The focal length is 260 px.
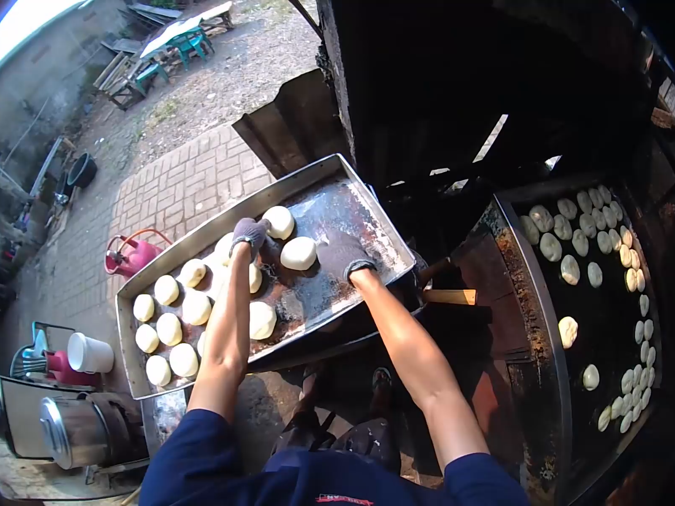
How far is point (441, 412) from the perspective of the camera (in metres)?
0.280

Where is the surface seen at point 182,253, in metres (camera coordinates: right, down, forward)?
(-0.441, -0.001, 0.647)

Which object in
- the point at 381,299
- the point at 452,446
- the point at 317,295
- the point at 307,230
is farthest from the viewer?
the point at 307,230

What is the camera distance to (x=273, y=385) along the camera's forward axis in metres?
1.275

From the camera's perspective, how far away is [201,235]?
0.643 meters

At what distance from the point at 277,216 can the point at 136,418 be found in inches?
67.81

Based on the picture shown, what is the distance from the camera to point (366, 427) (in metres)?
0.617

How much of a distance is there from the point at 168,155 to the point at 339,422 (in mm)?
2786

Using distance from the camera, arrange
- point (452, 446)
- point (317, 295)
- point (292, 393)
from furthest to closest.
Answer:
point (292, 393) > point (317, 295) > point (452, 446)

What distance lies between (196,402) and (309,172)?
0.569 metres

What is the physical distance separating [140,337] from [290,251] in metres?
0.527

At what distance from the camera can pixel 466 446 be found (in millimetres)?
217

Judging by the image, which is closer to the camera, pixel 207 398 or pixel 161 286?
pixel 207 398

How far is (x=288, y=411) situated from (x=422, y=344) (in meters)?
1.225

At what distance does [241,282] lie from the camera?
44.3cm

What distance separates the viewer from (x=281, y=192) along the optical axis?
65.5 centimetres

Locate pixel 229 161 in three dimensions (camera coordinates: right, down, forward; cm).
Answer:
(-89.6, -77.4, 194.7)

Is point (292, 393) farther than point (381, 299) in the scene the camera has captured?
Yes

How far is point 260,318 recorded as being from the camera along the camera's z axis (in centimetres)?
52.8

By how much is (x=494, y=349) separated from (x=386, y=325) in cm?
57.6

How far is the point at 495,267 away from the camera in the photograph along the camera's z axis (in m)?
0.632

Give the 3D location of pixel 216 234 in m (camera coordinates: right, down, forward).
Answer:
(-0.331, -0.053, 0.655)
